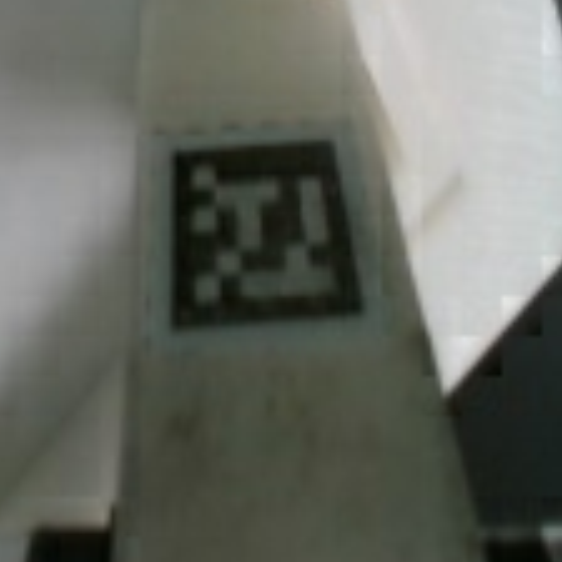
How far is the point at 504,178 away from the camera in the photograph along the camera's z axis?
137mm

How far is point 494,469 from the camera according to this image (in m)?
0.198

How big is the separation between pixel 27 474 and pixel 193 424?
0.114 meters

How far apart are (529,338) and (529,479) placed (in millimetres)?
24

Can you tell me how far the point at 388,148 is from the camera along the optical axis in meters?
0.132

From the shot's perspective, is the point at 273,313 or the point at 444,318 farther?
the point at 444,318

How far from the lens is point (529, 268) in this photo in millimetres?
144

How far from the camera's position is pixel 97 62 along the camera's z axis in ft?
0.484

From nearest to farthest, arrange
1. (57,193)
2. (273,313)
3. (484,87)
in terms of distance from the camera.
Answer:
(273,313) → (484,87) → (57,193)

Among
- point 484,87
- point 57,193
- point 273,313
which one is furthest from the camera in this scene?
point 57,193

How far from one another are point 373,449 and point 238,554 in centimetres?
1.4

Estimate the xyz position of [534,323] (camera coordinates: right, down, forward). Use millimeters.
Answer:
(58, 5, 187)

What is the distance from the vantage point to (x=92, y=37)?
0.479 feet

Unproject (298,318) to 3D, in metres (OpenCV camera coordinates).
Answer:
(0.002, 0.002, 0.077)

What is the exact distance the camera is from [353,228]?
0.084 metres

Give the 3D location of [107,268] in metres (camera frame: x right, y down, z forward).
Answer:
(-0.036, -0.001, 0.161)

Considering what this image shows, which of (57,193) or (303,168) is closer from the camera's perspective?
(303,168)

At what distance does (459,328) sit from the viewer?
0.145m

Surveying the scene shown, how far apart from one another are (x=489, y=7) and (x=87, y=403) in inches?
3.68

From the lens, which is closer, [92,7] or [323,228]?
[323,228]

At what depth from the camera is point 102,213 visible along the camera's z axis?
0.157m

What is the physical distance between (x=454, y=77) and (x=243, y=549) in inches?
3.07
